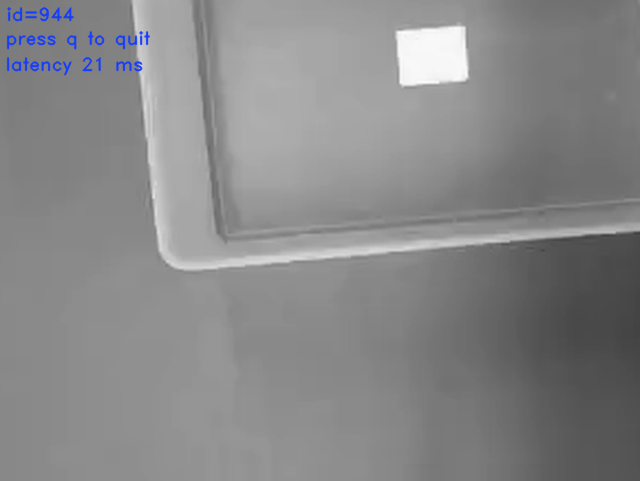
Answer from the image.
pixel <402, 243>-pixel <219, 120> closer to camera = pixel <402, 243>
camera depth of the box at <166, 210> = 49.7cm
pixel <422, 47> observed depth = 57.4cm
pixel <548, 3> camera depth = 56.5cm
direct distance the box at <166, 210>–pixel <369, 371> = 18.1cm
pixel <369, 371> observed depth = 58.1cm
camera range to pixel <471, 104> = 57.2cm
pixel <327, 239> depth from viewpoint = 54.4cm
